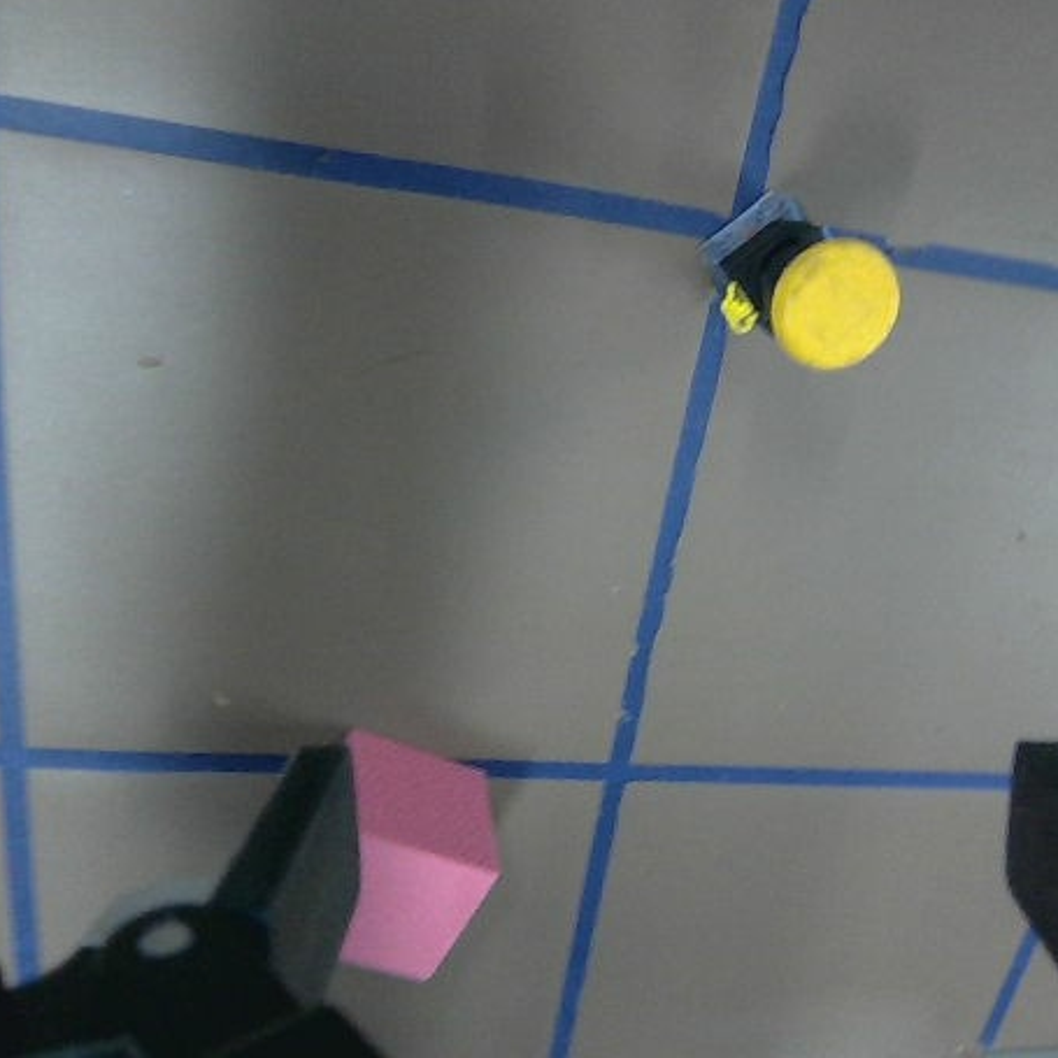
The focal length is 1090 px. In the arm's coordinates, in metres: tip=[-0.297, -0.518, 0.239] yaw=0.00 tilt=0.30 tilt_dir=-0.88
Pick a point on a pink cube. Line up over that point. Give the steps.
Pink cube: at (431, 861)
Where the gripper would land: (514, 322)
Offset right in the image ≈ -0.046 m
Offset up in the image ≈ -0.183 m
Image right, in the arm's axes = (cos(yaw), sin(yaw)) = (cos(0.00), sin(0.00)) = (1.000, 0.000)
Image up, in the arm's axes = (-sin(yaw), cos(yaw)) = (0.000, 1.000)
Move = offset right * image right + offset up * image up = -0.046 * (1.000, 0.000) + (-0.183) * (0.000, 1.000) = (-0.046, -0.183) m
Goal = tip + move = (-0.297, -0.518) + (-0.046, -0.183) = (-0.343, -0.701) m
Distance to move = sqrt((-0.046)^2 + (-0.183)^2) = 0.189 m
Lined up before the move (within 0.02 m)? 0.189 >= 0.02, so no
